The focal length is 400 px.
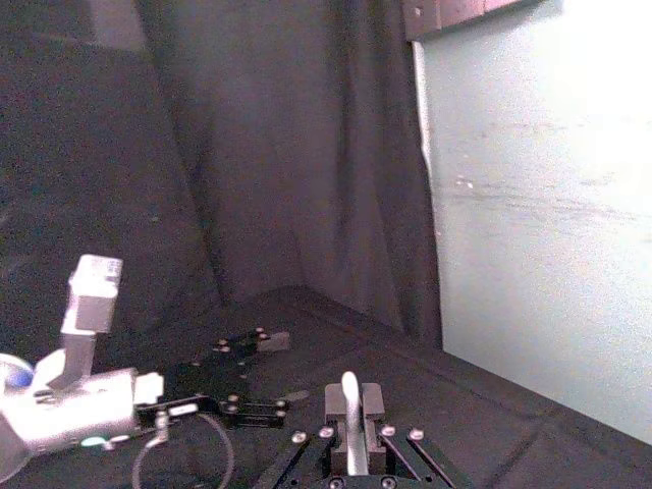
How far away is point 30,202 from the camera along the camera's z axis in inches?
25.57

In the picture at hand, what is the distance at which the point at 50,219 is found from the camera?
0.669 m

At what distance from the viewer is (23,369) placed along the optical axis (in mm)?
369

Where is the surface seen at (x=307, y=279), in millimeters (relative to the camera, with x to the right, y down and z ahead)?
(-42, 80, 921)

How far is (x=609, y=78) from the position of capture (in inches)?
22.61

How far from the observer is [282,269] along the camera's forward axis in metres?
0.893

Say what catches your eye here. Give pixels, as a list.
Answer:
- white handle [349,392]

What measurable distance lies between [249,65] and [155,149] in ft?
0.770

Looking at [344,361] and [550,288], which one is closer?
[344,361]

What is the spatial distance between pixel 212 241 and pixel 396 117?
18.02 inches

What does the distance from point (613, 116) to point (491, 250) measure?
0.314 meters

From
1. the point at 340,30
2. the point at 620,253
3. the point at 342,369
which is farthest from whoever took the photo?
the point at 340,30

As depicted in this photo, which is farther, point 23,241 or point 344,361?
point 23,241

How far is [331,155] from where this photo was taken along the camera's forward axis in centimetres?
84.9

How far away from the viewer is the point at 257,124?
788mm

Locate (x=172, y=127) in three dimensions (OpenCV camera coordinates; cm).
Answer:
(-27.6, -21.2, 72.3)

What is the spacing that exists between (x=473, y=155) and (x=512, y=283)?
0.873 feet

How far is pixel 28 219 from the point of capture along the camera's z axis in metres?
0.654
